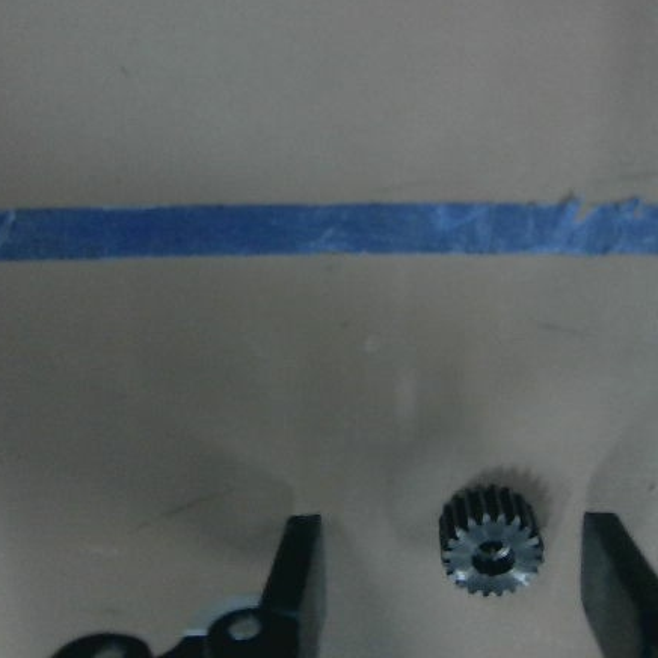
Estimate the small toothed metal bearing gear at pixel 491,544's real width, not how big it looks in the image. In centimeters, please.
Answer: 2.1 centimeters
